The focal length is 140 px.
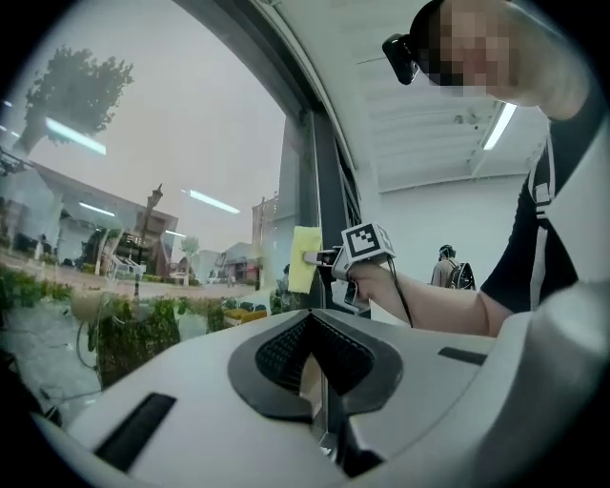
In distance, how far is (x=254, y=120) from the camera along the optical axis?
0.555 metres

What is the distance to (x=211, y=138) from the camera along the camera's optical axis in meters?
0.382

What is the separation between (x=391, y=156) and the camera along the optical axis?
176.3 cm

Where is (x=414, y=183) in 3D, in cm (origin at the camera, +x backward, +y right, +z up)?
(-210.1, 191.5, 101.8)

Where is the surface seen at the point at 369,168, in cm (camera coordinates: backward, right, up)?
(-160.3, 79.1, 90.9)

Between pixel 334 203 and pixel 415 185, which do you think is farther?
pixel 415 185

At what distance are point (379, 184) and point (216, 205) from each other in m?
2.662

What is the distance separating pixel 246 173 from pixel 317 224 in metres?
0.377

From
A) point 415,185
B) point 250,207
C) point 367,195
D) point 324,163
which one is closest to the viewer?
point 250,207

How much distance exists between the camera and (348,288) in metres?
0.255

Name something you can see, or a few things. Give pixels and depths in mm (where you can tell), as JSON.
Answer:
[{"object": "person", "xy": [448, 267]}, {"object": "cloth", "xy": [302, 273], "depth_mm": 336}]

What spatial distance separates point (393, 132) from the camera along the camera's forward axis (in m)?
1.383

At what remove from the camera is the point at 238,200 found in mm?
478

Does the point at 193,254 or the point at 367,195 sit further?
the point at 367,195

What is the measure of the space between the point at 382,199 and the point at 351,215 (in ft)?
5.642

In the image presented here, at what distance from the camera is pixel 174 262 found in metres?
0.286

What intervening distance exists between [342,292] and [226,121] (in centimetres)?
70.6

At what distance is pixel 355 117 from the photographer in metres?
1.058
